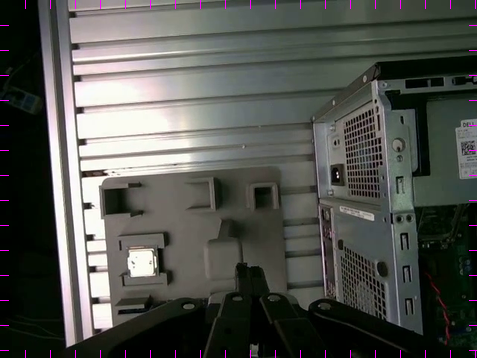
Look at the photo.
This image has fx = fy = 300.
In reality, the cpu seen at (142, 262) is 3.5 cm wide.
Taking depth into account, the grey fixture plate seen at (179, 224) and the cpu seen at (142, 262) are 6.2 cm apart.
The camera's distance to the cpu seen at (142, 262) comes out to 34.9 cm.
